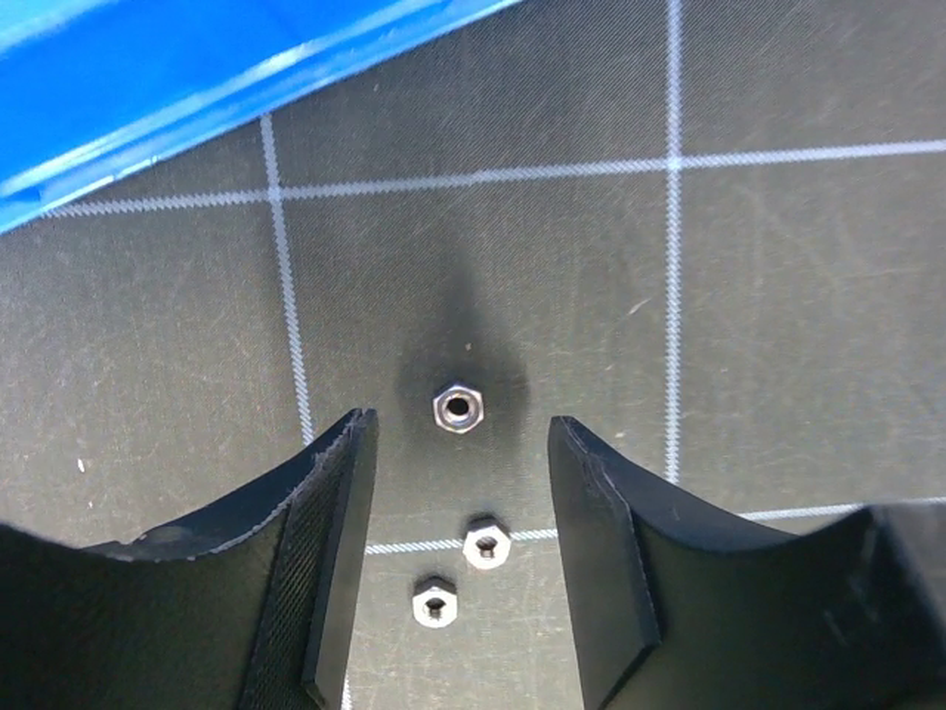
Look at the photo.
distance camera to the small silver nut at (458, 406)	0.172 metres
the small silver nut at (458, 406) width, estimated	0.015 metres
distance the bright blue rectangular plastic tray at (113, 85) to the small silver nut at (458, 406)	0.123 metres
